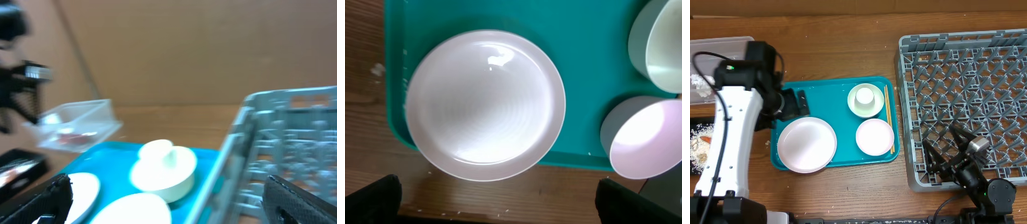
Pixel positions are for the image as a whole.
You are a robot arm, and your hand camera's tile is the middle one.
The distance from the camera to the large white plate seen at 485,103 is 0.26 meters.
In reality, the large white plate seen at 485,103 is 0.19 meters wide.
